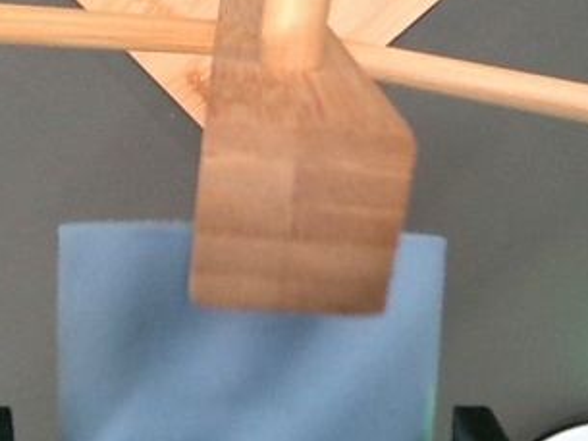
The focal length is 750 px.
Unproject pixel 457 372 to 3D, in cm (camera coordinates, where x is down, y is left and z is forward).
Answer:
(10.1, -10.9, 50.8)

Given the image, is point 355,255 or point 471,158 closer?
point 355,255

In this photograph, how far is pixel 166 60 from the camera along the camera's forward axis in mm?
397

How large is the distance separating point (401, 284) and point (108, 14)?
0.349ft

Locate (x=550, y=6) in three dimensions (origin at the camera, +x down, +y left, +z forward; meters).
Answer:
(-0.120, -0.144, 0.416)

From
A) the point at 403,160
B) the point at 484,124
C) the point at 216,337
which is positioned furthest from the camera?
the point at 484,124

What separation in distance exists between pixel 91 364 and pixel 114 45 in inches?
3.60

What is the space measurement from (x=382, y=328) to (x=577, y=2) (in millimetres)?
357

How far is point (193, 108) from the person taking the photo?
1.347 ft

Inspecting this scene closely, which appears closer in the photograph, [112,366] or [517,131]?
[112,366]

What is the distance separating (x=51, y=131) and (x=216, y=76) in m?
0.347

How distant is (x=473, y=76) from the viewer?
0.622 feet

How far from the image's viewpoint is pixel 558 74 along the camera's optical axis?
1.416ft

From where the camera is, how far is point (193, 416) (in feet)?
0.396

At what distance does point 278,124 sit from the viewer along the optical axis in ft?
0.271

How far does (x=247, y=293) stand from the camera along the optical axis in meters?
0.087

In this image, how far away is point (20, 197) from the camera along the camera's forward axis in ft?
1.427

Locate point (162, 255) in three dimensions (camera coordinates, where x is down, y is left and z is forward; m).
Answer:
(0.005, 0.020, 0.117)

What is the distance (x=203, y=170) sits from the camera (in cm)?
8.1

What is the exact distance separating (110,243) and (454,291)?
15.34 inches

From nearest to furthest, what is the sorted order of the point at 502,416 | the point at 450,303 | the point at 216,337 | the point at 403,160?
the point at 403,160 → the point at 216,337 → the point at 450,303 → the point at 502,416

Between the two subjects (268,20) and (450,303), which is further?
(450,303)

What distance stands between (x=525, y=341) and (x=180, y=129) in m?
0.266
